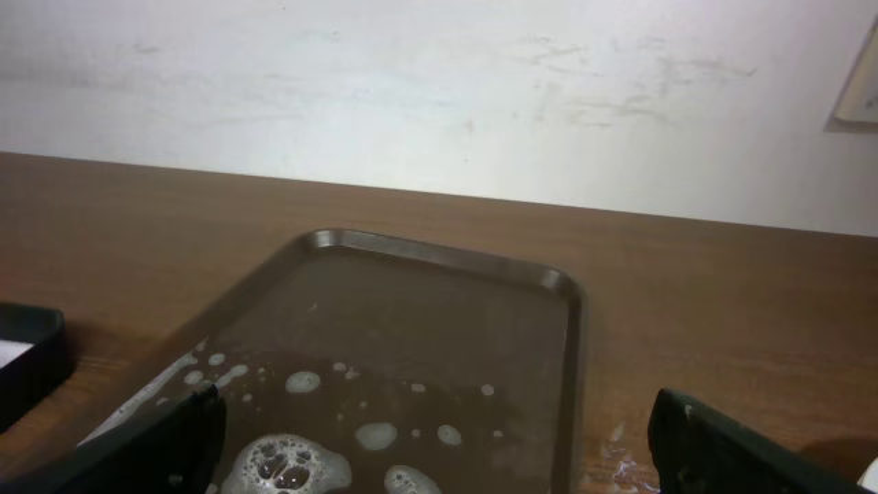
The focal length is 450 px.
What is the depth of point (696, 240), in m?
0.535
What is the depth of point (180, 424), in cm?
7.9
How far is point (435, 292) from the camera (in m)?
0.424
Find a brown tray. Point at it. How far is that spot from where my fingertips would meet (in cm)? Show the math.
Where the fingertips would meet: pixel (434, 408), depth ≈ 9.5 cm
Brown tray: pixel (443, 317), depth ≈ 39.0 cm
Ahead = object depth - fingertip depth = 39.0 - 9.5 = 29.5 cm
Right of the fingertips ≈ 0.8 cm
Down from the fingertips ≈ 2.8 cm
Total distance = sqrt(ahead^2 + right^2 + down^2) = sqrt(29.5^2 + 0.8^2 + 2.8^2) = 29.6 cm
